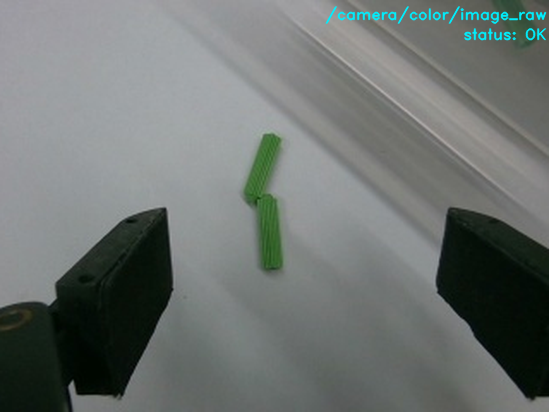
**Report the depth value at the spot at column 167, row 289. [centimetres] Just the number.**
9

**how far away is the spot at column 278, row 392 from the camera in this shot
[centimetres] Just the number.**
12

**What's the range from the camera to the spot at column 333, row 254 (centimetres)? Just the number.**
13

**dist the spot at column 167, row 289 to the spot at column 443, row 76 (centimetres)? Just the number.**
13

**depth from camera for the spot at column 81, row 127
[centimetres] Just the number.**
14

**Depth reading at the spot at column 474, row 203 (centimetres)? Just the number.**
13

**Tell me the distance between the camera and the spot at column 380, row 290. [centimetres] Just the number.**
12

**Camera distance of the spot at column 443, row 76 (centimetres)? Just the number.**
15

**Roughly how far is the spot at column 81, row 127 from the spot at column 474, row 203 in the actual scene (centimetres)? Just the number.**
15

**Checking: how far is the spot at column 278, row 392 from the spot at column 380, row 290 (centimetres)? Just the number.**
5

